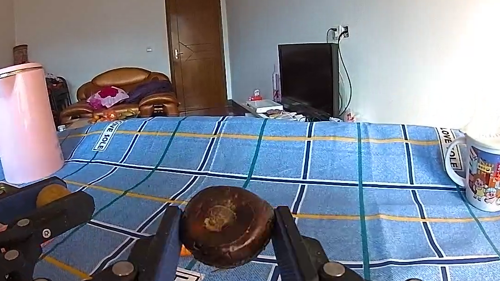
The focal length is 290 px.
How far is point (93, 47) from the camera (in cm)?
389.6
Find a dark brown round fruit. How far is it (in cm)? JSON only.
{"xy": [225, 223], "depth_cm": 10.4}
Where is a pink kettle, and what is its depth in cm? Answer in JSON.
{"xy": [29, 150], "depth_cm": 43.3}
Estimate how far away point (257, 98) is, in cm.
255.4
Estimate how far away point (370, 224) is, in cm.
26.5
